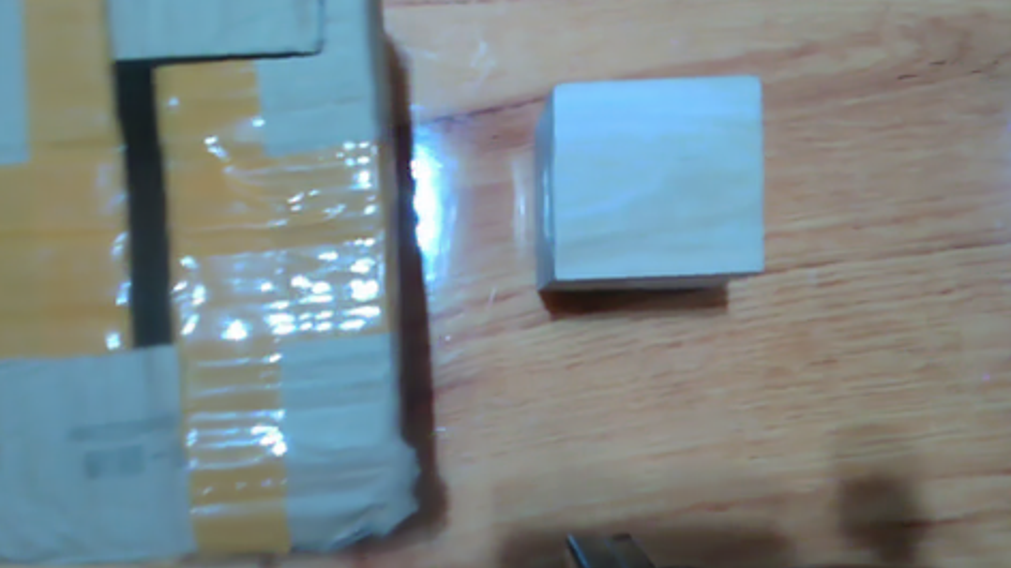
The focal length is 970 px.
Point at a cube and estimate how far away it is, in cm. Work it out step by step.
Position in the image: (650, 142)
Opposite edges: (648, 79), (651, 287)
Size in the image = sqrt((651 - 648)^2 + (287 - 79)^2) = 208 px
Real size ≈ 6.1 cm
Distance from the camera = focal length * real size / size in the image = 970 * 6.1 / 208 = 28.4 cm
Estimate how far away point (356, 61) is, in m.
0.230
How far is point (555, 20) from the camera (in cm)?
34.4
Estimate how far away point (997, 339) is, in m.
0.340
